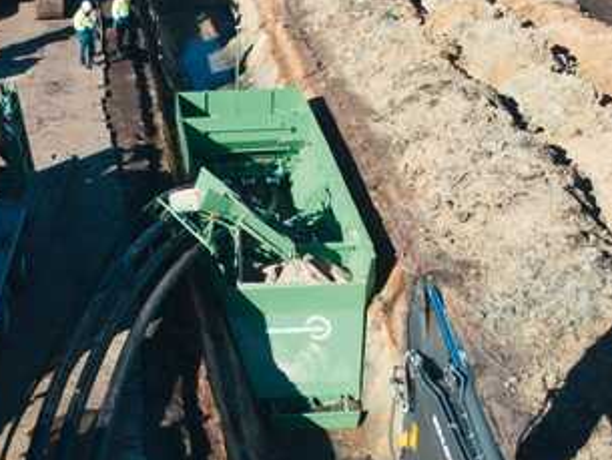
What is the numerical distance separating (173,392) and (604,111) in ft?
27.9

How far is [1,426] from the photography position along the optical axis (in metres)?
11.3

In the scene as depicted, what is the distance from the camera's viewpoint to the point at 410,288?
45.5ft

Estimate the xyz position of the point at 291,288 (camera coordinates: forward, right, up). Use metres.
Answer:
(12.86, -0.19, -0.71)

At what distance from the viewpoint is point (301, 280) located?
13.7 meters

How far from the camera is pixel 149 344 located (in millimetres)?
12976

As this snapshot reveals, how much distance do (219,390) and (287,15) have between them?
12.2 m

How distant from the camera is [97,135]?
690 inches

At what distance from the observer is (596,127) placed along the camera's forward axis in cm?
1667

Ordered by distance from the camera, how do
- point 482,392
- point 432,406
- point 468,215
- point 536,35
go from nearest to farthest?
1. point 432,406
2. point 482,392
3. point 468,215
4. point 536,35

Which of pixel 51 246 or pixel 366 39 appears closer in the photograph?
pixel 51 246

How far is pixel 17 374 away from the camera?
12019 millimetres

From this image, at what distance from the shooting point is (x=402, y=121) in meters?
17.4

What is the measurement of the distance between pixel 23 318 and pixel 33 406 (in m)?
1.70

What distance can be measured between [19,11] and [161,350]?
11.9 m

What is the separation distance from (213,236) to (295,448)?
297 centimetres

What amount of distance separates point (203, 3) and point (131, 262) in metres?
13.7

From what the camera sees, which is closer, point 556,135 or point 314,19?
point 556,135

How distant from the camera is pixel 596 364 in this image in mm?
12359

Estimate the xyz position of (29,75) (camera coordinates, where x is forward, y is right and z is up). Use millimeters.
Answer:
(19571, -5271, 2948)

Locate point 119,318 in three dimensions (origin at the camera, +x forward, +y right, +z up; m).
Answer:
(12.65, -2.28, -1.08)

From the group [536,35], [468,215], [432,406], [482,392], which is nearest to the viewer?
[432,406]

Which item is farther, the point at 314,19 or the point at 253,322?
the point at 314,19
